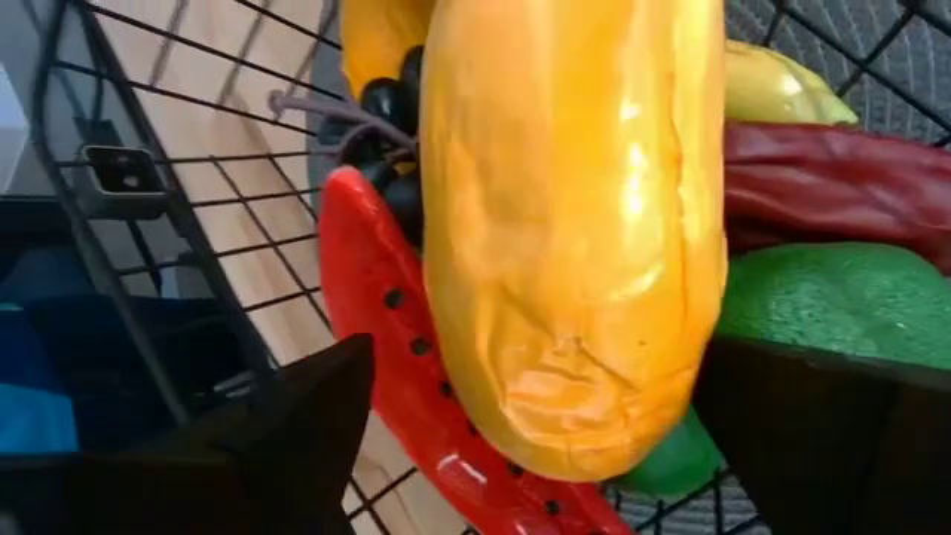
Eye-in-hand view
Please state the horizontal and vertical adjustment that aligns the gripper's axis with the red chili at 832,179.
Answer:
To center the red chili at 832,179 on the tool axis, the gripper moves 7.7 cm to the right and 3.4 cm up.
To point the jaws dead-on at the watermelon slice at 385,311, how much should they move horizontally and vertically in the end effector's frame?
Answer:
Correction is 3.6 cm to the left and 0.2 cm up.
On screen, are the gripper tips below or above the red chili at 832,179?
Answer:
The gripper tips appear below the red chili at 832,179 in the 2D image.
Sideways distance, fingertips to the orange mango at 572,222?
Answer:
Just about 0.4 cm to the right.
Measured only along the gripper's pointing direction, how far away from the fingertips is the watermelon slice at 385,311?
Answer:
1.5 cm from the fingertips.
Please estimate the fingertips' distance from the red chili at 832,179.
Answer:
It's 8.8 cm.
